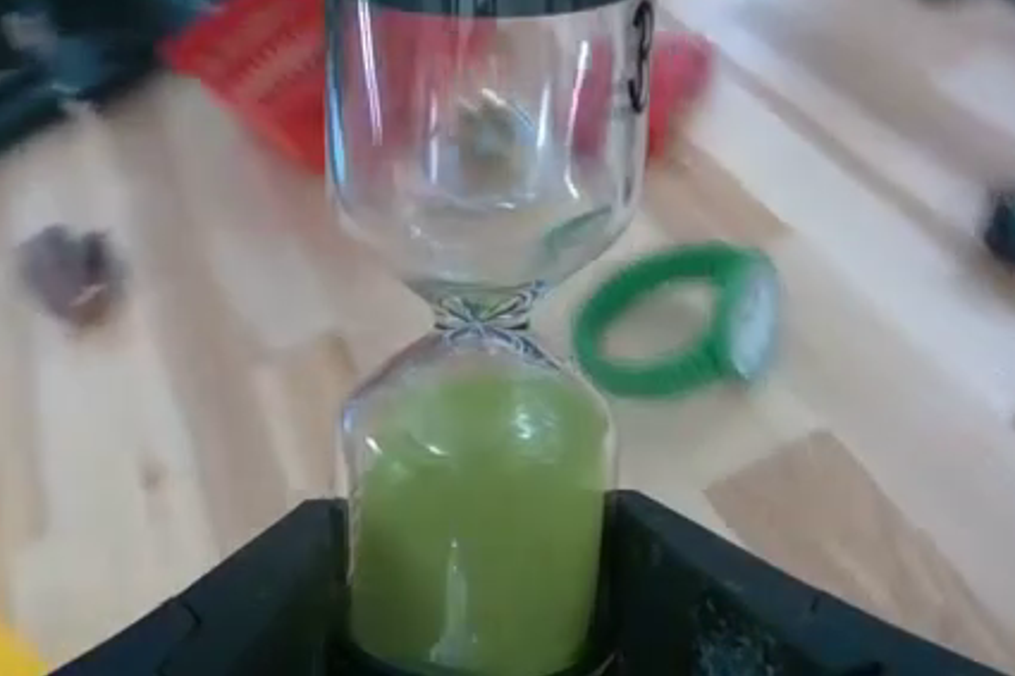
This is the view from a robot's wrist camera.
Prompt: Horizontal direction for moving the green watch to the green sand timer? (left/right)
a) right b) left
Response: b) left

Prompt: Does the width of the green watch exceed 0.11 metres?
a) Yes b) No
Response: b) No

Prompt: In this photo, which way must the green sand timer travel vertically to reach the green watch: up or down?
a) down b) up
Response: a) down

